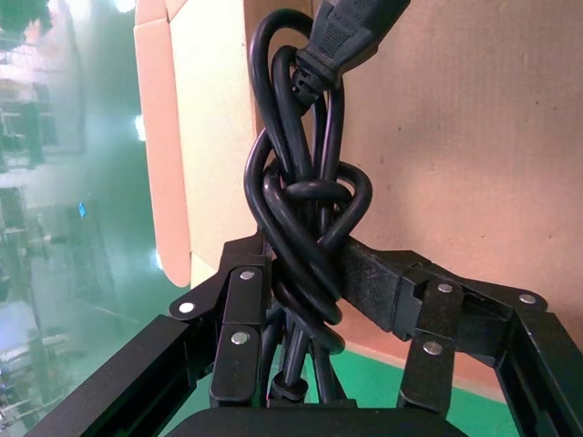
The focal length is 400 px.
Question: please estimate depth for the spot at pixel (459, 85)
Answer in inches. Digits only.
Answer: 7.7

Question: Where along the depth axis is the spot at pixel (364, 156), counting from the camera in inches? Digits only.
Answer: 9.2

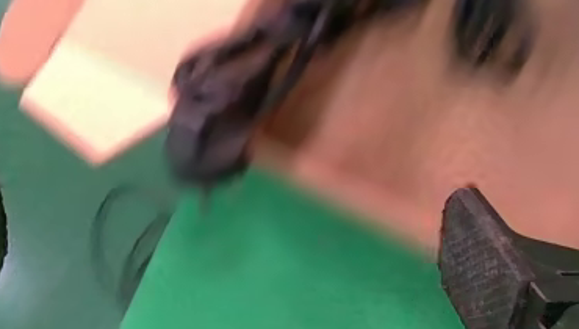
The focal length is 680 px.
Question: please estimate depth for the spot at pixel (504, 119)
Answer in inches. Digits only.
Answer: 11.5

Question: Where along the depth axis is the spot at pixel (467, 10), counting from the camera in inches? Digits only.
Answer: 11.9

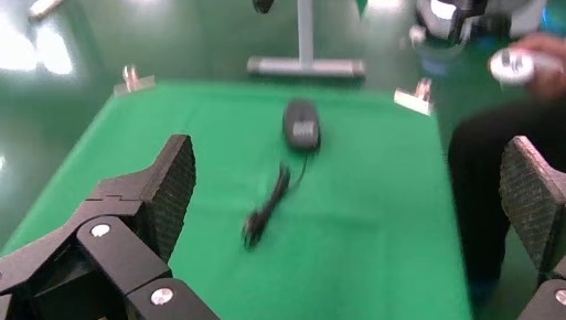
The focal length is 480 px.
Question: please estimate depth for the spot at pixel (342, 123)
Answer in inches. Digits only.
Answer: 27.6

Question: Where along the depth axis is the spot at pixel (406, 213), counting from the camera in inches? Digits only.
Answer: 22.9

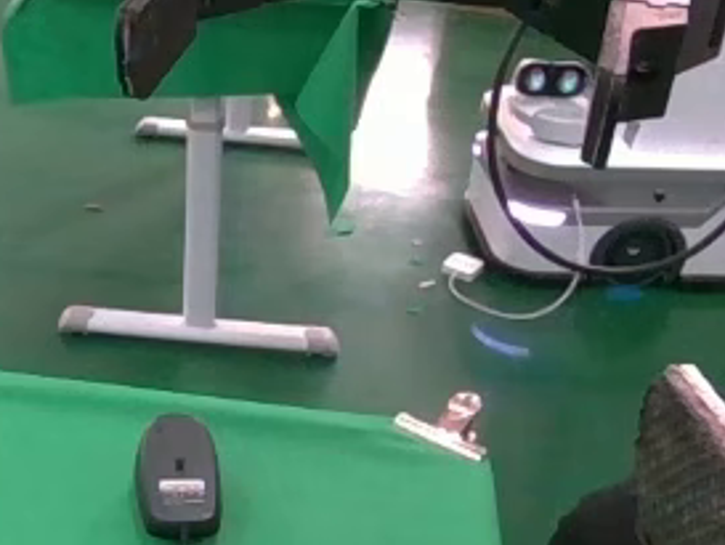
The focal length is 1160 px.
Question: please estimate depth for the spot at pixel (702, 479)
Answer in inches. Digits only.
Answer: 5.6

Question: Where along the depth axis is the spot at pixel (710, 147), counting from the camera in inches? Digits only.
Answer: 96.0

